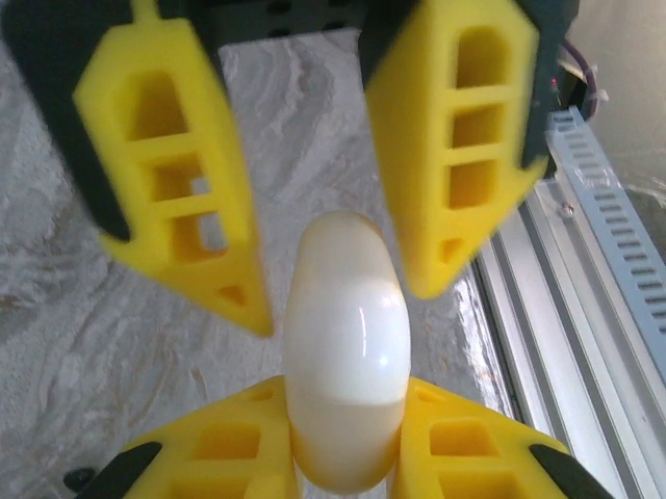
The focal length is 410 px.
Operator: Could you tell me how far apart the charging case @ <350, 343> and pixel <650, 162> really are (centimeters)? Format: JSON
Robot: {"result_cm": 38.9}
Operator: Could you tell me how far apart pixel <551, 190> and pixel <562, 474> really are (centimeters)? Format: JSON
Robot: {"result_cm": 31.1}
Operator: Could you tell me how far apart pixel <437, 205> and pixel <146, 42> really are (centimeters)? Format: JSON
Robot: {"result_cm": 5.1}
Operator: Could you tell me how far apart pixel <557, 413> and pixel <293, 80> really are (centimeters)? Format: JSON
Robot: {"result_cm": 35.2}
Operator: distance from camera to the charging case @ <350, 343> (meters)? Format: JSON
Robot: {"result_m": 0.061}
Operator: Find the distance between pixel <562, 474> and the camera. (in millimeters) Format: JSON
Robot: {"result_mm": 55}
